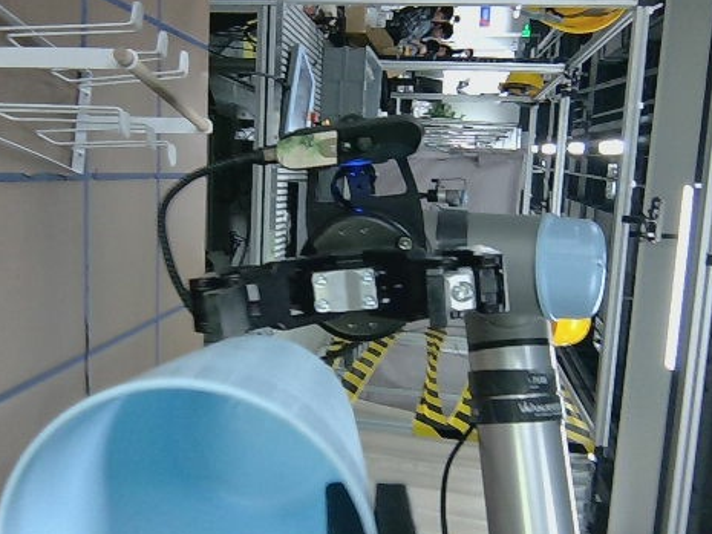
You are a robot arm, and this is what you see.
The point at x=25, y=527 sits 155 mm from the camera.
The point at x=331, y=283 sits 317 mm from the camera.
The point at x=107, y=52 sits 646 mm from the camera.
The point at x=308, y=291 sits 322 mm from the camera.
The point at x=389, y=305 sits 320 mm from the camera.
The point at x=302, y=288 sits 323 mm from the camera.
